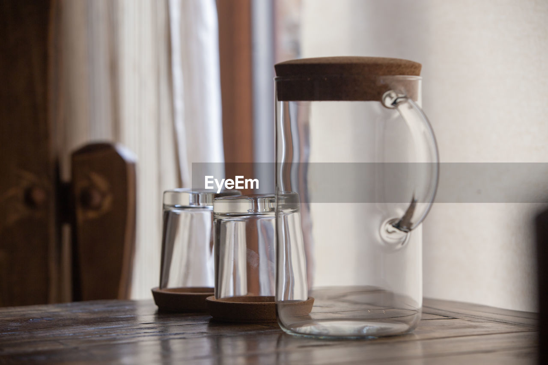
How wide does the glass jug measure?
12 centimetres
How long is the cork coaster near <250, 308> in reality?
9 centimetres
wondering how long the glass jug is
21 centimetres
